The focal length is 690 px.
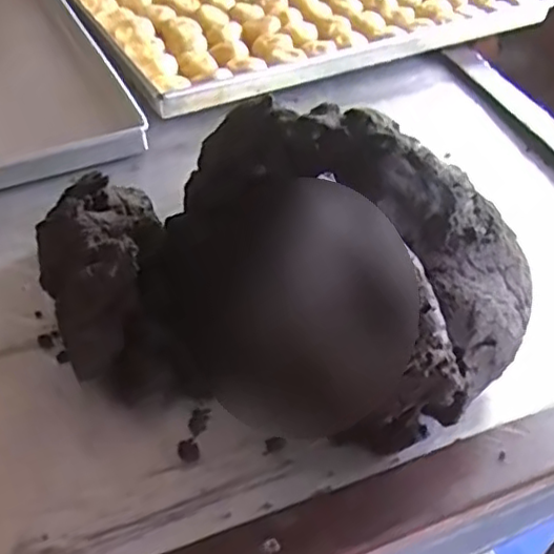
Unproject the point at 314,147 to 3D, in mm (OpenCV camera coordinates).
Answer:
(24, -84, 437)

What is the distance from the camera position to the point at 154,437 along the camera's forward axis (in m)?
0.410

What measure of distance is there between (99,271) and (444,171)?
216mm

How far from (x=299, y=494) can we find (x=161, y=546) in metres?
0.077

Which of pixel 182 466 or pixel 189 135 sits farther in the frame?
pixel 189 135

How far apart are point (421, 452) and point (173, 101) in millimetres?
363

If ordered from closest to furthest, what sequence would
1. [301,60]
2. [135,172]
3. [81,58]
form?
[135,172] < [301,60] < [81,58]

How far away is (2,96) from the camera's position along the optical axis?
87.1 centimetres

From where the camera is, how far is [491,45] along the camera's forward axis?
182.4cm

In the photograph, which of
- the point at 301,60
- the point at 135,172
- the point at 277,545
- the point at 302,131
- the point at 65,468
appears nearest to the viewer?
the point at 277,545

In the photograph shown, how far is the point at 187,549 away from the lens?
0.363 m

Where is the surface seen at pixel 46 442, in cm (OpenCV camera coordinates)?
(-13.3, 9.5, 41.0)

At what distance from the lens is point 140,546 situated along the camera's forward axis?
36.5 cm

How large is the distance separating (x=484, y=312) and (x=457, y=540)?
0.474 feet

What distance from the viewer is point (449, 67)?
724mm

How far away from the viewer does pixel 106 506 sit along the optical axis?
1.244 ft

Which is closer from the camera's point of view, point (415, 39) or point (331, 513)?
point (331, 513)

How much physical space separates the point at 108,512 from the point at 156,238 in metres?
0.165

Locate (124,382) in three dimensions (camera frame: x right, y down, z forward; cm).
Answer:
(-9.2, 6.3, 42.6)

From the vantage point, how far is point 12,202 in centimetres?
55.7

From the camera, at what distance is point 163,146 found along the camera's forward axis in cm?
60.0

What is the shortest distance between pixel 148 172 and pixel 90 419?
0.824 ft

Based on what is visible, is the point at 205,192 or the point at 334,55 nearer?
the point at 205,192
